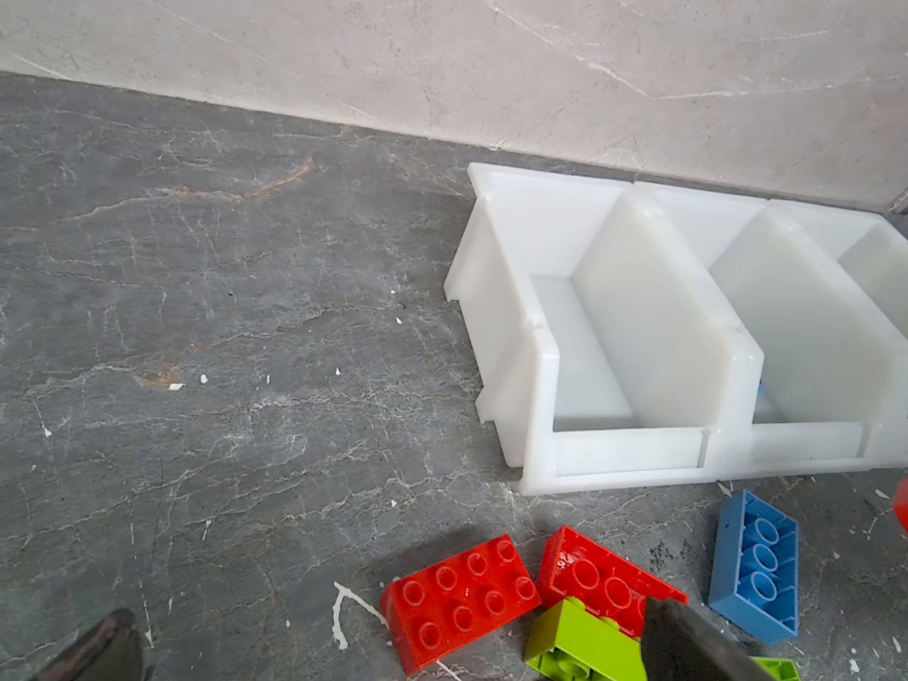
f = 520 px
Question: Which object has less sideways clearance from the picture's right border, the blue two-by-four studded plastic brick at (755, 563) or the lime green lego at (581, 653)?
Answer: the blue two-by-four studded plastic brick

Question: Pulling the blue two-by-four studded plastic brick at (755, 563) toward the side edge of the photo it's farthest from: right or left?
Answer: left

